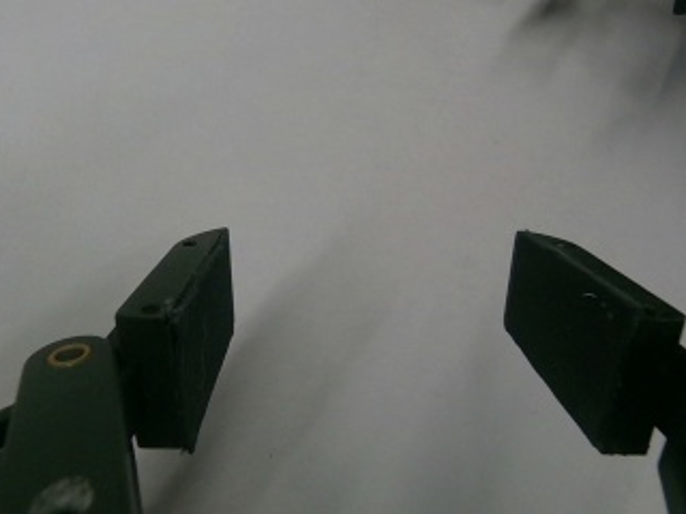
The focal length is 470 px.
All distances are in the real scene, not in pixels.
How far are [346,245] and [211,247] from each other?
71 millimetres

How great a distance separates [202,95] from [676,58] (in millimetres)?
269

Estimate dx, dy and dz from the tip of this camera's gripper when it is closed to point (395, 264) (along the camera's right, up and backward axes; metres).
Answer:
(0.012, 0.000, -0.046)

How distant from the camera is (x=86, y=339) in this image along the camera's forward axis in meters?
0.070

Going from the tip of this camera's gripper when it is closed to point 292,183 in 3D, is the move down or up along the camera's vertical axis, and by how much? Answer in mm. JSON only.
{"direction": "up", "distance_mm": 28}

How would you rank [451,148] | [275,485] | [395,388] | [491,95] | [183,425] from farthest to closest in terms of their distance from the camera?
1. [491,95]
2. [451,148]
3. [395,388]
4. [275,485]
5. [183,425]

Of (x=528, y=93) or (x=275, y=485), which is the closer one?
(x=275, y=485)

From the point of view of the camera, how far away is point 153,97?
6.36 inches

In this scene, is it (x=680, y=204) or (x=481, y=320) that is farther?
(x=680, y=204)

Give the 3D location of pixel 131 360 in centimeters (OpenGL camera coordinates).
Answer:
(-3.2, -1.6, -6.8)

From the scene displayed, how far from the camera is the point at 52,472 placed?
0.153 feet

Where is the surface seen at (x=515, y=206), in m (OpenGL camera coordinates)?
(0.068, 0.020, -0.185)

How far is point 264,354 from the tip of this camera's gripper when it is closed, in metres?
0.042

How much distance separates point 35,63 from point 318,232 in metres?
0.114

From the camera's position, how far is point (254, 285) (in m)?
0.140

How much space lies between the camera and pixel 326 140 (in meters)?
0.174

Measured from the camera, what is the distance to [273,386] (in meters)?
0.128

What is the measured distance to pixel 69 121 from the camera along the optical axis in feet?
0.486

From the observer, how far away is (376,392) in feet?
0.445

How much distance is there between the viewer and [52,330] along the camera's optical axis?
118 mm

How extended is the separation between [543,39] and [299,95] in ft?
0.482

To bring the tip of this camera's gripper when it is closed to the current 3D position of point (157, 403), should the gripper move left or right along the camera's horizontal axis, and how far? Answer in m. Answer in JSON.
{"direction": "left", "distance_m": 0.033}

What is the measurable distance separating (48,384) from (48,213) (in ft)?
0.301

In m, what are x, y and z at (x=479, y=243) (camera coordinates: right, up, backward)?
(0.049, 0.005, -0.172)

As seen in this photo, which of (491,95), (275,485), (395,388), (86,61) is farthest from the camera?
(491,95)

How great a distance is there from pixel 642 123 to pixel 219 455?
0.245 metres

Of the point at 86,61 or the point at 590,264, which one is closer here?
the point at 590,264
